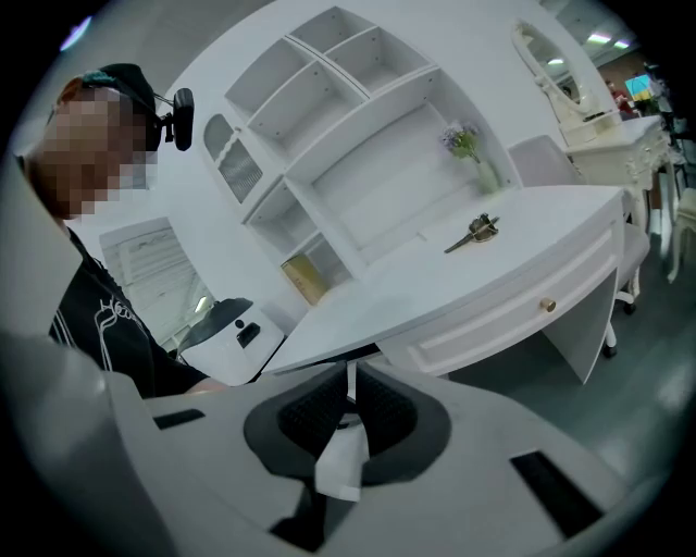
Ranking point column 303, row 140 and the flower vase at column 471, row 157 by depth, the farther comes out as point column 303, row 140.
